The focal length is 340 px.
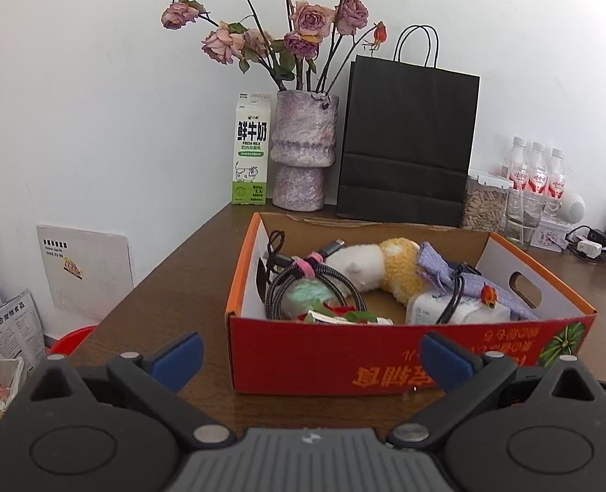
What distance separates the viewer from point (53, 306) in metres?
1.04

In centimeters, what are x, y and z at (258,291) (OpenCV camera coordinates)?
(-3.9, 3.9, 29.4)

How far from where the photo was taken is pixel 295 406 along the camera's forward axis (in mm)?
228

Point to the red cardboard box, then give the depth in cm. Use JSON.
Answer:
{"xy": [360, 355], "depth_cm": 21.7}

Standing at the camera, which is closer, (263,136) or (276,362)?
(276,362)

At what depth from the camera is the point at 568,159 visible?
2.180ft

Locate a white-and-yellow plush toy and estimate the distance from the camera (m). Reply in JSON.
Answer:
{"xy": [379, 264], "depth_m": 0.368}

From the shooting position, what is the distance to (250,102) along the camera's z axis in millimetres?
645

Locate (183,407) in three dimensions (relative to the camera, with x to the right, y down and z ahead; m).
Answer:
(-0.027, 0.036, 0.067)

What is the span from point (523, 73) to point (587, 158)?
296mm

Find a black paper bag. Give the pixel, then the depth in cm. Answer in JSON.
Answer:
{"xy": [406, 145], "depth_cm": 62.1}

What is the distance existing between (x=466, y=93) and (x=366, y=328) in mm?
566

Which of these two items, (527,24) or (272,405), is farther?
(527,24)

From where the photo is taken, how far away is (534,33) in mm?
570

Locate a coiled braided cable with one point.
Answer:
(310, 277)

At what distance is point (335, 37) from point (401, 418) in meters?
0.59

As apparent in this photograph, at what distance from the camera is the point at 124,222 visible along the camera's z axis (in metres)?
0.88

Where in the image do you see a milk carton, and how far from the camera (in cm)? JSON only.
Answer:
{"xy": [250, 150], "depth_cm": 67.1}

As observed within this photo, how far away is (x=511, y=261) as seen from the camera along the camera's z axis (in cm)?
38.0

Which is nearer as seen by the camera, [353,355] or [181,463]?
[181,463]

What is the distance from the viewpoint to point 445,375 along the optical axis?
107 mm

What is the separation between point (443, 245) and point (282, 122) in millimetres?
384
